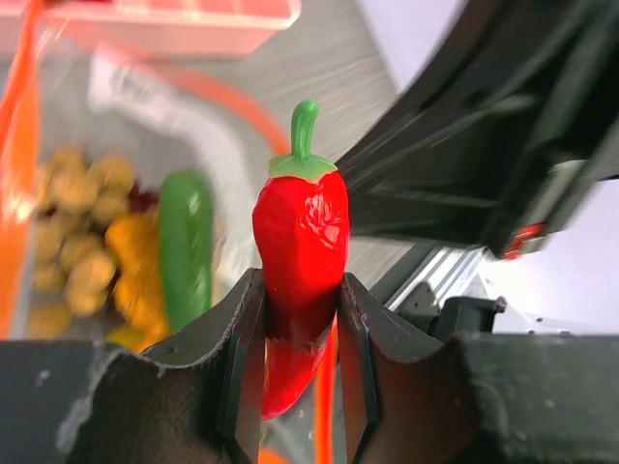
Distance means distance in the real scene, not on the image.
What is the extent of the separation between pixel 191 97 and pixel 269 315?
0.37m

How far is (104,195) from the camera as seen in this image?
24.1 cm

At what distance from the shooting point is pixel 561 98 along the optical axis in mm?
116

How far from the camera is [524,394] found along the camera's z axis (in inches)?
1.24

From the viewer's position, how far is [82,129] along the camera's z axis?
0.33 m

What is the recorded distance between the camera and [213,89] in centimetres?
42.0

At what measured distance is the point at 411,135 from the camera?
5.31 inches

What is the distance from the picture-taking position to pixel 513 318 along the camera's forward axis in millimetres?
414

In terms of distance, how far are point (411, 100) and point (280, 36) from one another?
1.375ft

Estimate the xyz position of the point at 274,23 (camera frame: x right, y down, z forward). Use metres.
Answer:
(-0.037, -0.213, 0.381)

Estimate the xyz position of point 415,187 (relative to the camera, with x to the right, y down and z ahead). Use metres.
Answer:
(0.041, -0.018, 0.148)

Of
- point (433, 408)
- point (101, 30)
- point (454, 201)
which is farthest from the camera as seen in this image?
point (101, 30)

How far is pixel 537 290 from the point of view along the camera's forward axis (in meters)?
0.69

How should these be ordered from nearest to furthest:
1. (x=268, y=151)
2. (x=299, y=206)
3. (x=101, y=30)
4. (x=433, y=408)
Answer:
(x=433, y=408) → (x=299, y=206) → (x=101, y=30) → (x=268, y=151)

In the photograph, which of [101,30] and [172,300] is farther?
[101,30]

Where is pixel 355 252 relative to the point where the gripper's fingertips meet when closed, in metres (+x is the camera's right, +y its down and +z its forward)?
(0.064, 0.007, 0.368)

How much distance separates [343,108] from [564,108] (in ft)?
1.49

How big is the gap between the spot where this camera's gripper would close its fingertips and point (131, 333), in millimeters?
145

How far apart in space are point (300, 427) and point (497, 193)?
36.3cm

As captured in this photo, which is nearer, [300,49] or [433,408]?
[433,408]

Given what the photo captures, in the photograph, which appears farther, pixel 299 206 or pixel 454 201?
pixel 454 201

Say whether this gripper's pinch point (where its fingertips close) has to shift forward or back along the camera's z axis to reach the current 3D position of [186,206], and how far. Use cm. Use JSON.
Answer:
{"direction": "forward", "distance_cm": 7.1}

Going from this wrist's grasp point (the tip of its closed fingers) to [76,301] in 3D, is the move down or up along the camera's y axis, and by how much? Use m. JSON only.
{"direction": "down", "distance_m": 0.022}

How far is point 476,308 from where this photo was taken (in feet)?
1.43

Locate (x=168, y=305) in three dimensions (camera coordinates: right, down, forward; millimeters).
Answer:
(-83, 42, 221)

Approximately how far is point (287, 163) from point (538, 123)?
8.2 cm

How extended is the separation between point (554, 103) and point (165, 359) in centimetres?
13.2
